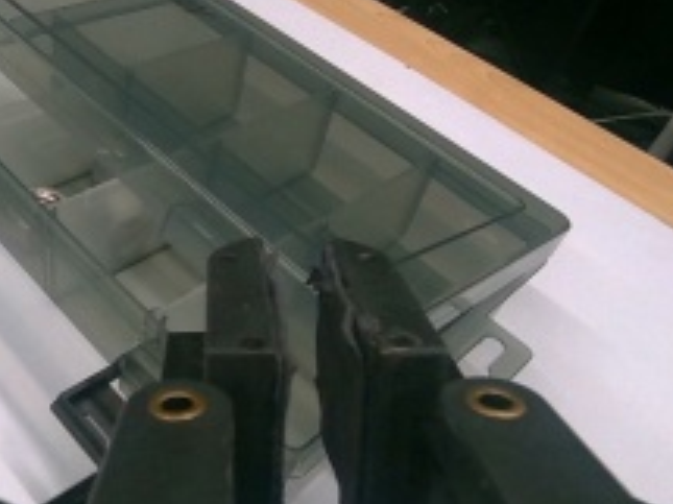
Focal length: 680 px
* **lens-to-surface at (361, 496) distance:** 0.081 metres.
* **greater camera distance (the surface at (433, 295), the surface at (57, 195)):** The surface at (57, 195).
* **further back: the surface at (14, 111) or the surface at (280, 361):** The surface at (14, 111).
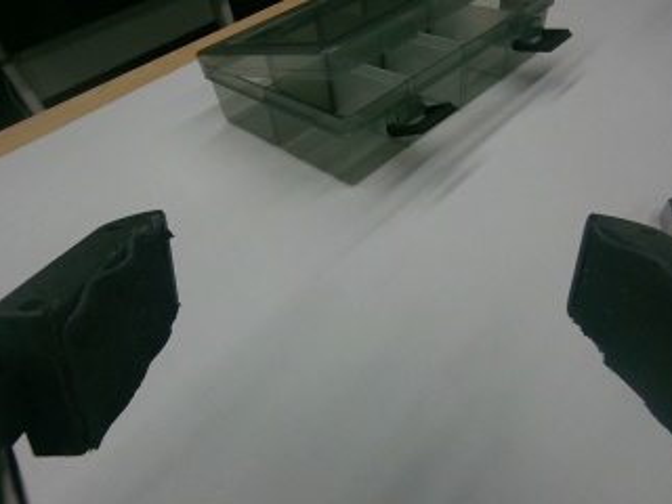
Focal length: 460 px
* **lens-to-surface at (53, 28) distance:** 1.396 metres.
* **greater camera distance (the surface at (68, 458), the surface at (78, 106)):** The surface at (78, 106).
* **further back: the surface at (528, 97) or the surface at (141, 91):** The surface at (141, 91).
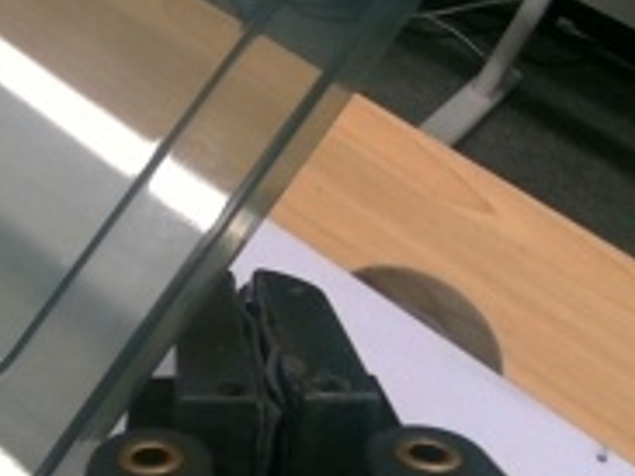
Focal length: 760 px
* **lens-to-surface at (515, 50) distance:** 1.472 metres.
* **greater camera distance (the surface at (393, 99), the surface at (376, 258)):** The surface at (393, 99).
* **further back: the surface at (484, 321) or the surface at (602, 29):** The surface at (602, 29).
